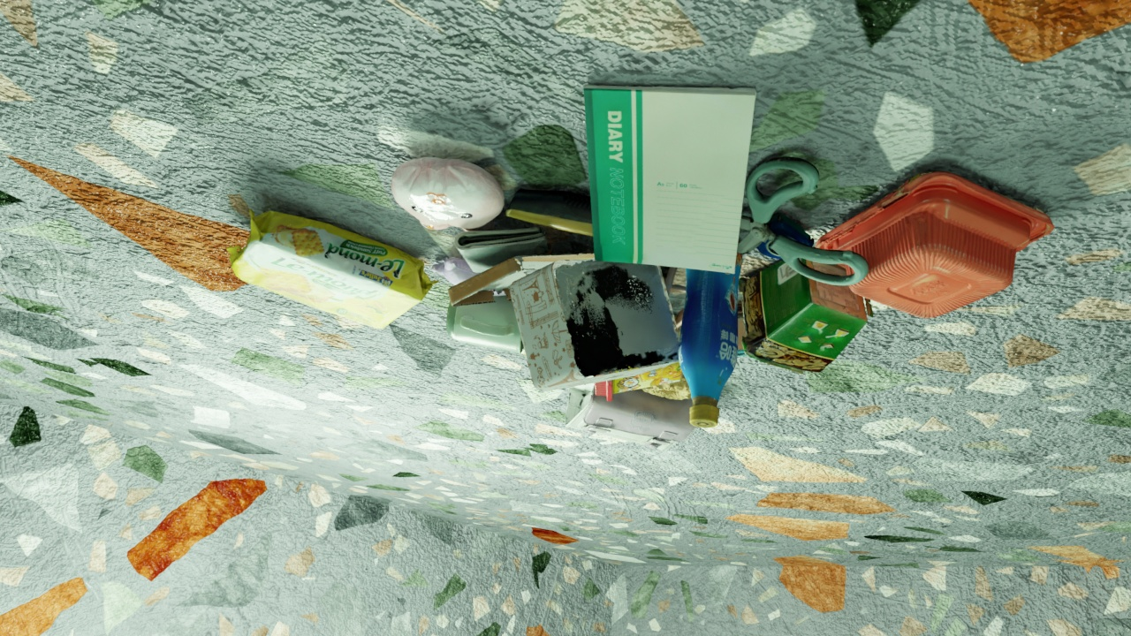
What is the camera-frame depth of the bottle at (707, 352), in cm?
89.3
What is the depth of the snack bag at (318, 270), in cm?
106.4
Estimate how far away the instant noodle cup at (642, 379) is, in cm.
114.4
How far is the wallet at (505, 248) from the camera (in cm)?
95.2
